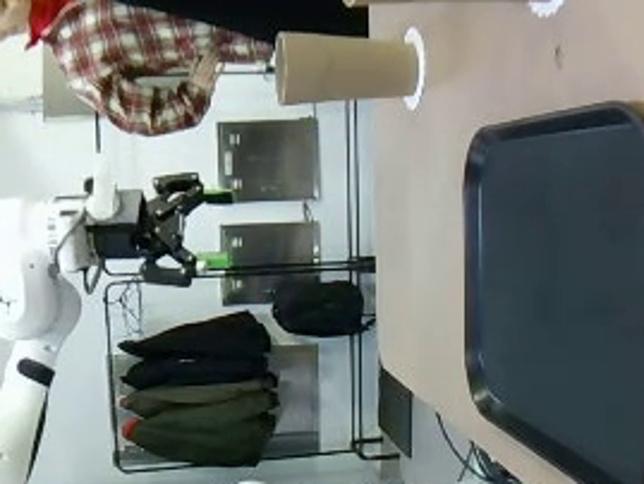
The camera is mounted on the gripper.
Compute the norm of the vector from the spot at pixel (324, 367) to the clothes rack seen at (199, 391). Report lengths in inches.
26.2 in
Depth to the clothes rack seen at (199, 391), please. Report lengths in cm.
The camera is 412.5 cm from the clothes rack seen at (199, 391).
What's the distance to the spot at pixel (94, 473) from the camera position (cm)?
429.5 cm or so.
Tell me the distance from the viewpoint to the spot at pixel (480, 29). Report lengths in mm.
825 mm.
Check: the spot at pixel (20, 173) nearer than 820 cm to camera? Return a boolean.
true
